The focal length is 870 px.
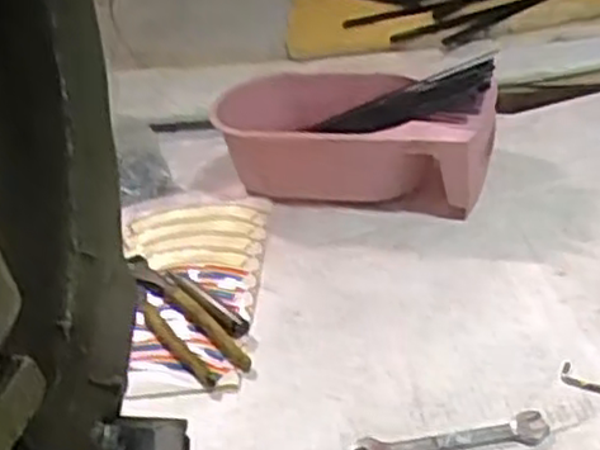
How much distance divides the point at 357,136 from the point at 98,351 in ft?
1.943

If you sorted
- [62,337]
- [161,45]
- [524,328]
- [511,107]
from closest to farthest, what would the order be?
[62,337] → [524,328] → [511,107] → [161,45]

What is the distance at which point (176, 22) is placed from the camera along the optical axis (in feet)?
3.614

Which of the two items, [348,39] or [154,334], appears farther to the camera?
[348,39]

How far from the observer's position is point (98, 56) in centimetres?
21.8

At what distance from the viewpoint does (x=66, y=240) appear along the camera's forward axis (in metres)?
0.215

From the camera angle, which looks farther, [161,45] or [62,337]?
[161,45]

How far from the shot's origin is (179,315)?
2.546ft

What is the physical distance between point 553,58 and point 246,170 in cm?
42.6

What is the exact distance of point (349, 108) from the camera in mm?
927

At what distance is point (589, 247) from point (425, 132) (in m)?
0.182

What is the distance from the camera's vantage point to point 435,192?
815 mm

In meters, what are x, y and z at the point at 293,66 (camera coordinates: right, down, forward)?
(-0.007, -0.197, 1.097)

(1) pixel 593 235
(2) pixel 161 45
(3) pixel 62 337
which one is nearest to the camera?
(3) pixel 62 337

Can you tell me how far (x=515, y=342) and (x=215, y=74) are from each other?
1.856ft

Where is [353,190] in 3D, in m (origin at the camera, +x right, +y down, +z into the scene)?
(0.052, -0.033, 0.846)

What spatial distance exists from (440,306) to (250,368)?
17.0cm

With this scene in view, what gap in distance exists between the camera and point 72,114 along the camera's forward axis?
0.701 ft

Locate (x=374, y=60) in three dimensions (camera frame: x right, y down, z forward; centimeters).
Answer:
(9.3, -20.4, 108.0)

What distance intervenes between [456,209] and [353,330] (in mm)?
172

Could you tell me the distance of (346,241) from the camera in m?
0.823

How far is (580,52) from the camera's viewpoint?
1046mm
